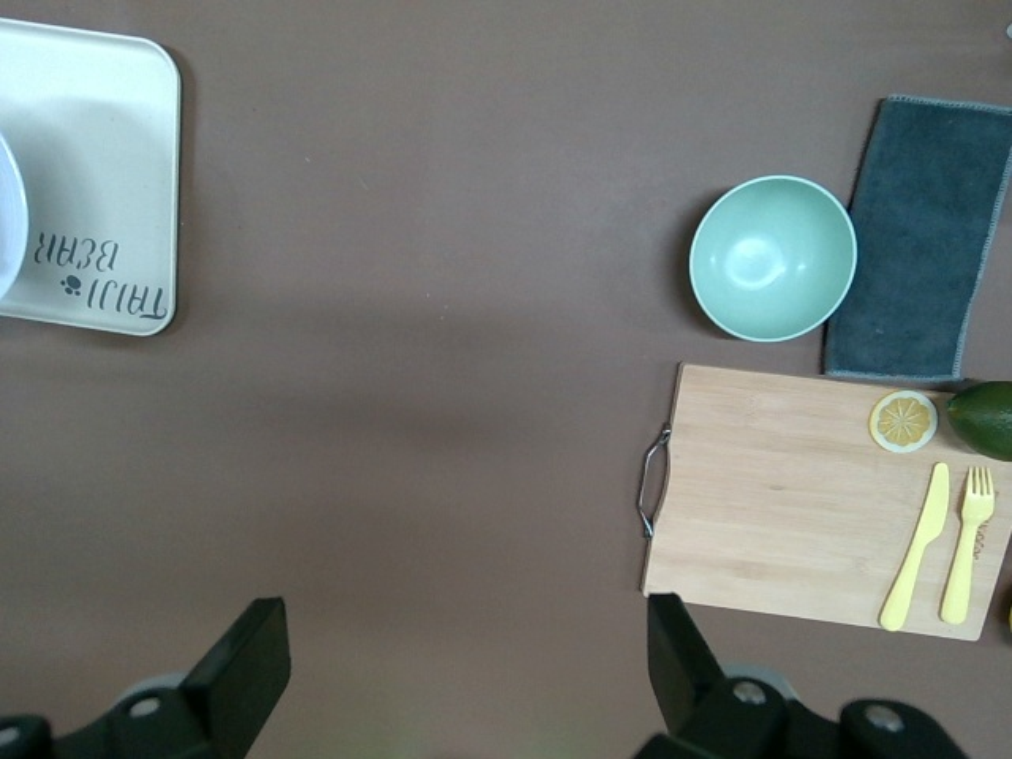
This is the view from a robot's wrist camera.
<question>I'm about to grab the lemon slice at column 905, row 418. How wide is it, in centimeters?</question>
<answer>6.0 centimeters</answer>
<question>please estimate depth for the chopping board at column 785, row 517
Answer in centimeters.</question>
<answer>57.9 centimeters</answer>
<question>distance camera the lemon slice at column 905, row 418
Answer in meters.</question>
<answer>0.550 meters</answer>
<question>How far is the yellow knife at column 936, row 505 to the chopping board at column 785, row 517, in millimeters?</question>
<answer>138 millimeters</answer>
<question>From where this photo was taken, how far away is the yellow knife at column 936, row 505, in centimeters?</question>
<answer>56.5 centimeters</answer>
